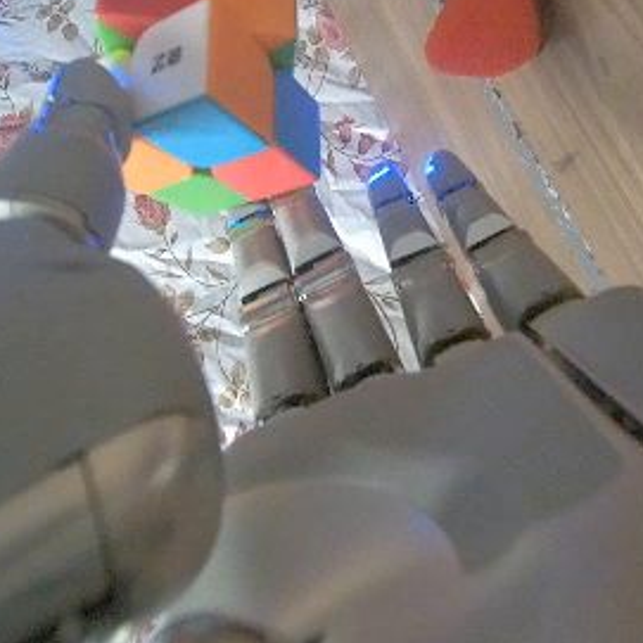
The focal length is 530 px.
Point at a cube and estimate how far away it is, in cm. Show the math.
Position in the image: (278, 169)
Edge pixels: (250, 197), (312, 99)
Size in pixels = sqrt((312 - 250)^2 + (197 - 99)^2) = 116 px
Real size ≈ 3.0 cm
Depth = focal length * real size / size in pixels = 530 * 3.0 / 116 = 13.7 cm
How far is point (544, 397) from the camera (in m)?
0.066
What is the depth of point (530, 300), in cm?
10.2
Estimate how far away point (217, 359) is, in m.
0.519
